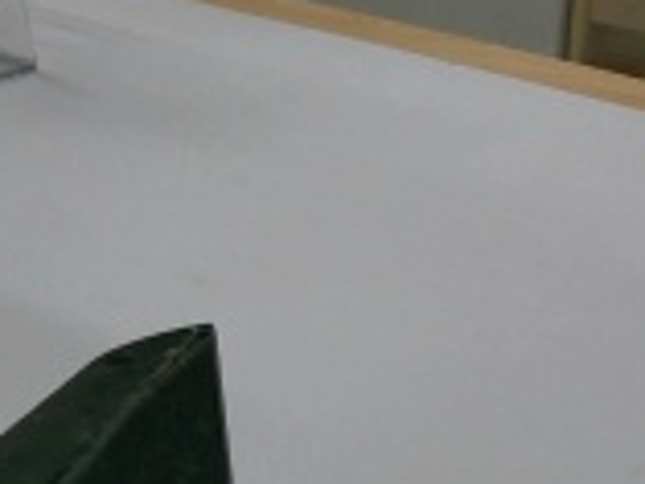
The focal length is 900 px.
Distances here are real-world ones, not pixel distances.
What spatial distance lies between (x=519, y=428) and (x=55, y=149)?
23.4 centimetres

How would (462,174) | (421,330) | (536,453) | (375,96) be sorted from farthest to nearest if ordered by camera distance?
(375,96) > (462,174) > (421,330) > (536,453)

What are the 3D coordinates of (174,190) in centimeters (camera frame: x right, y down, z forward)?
(-5.2, -1.8, 35.1)

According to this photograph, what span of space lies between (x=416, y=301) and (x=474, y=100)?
0.17m

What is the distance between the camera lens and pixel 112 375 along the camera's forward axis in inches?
3.57

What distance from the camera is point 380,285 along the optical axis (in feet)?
0.95

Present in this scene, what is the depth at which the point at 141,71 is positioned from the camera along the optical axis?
1.492ft

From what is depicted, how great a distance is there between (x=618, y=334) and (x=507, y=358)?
0.122ft

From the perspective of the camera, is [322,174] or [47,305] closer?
[47,305]

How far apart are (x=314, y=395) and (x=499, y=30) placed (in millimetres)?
1408

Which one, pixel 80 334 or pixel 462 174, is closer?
pixel 80 334

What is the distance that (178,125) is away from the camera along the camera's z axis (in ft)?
1.32

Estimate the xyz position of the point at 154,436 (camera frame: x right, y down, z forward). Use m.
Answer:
(-0.015, 0.018, 0.086)

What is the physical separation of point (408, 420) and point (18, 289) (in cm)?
13.4

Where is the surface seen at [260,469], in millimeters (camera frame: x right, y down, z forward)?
(-14, 56, 224)

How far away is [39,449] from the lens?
0.254 ft

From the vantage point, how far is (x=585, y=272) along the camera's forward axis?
0.29 metres

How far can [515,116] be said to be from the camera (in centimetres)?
40.0

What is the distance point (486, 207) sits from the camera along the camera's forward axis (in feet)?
1.08

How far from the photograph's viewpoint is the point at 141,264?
1.008 feet

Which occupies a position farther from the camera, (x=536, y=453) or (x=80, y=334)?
(x=80, y=334)

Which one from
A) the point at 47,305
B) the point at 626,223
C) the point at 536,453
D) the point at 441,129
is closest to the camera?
the point at 536,453

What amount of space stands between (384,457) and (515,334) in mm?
64
